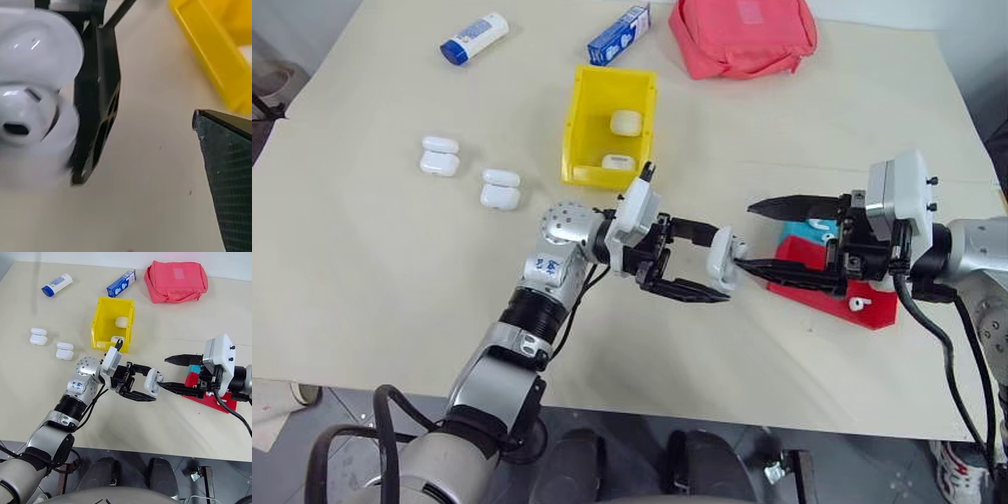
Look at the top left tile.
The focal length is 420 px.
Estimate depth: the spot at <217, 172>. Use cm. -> 9.7 centimetres
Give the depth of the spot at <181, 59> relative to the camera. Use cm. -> 36.5 centimetres
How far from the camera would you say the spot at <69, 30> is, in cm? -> 11.3 centimetres
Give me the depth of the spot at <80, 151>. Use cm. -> 14.1 centimetres
